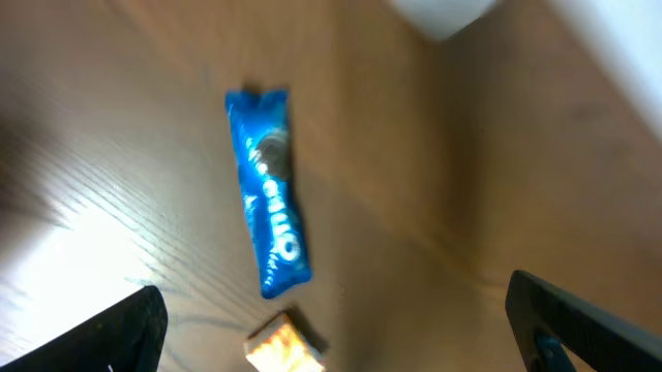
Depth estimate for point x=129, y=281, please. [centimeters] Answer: That's 32.7 cm.
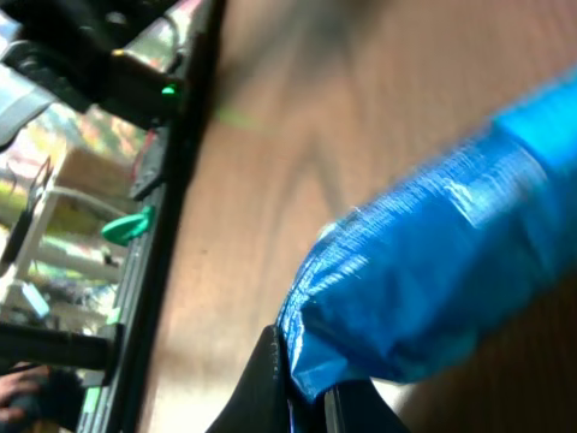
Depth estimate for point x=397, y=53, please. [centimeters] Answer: That's 19.7 cm.
